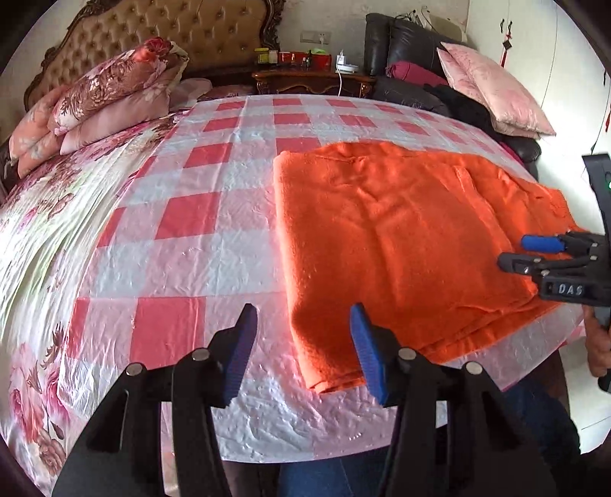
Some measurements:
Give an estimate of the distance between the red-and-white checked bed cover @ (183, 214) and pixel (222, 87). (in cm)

Approx. 122.1 centimetres

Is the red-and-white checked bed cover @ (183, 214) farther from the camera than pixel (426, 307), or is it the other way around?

The red-and-white checked bed cover @ (183, 214)

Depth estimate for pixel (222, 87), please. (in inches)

Approx. 39.3 inches

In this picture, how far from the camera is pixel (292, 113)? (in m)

Approx. 0.354 metres

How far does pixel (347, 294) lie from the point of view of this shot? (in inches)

Approx. 5.5 inches

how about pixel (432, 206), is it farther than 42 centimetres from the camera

No

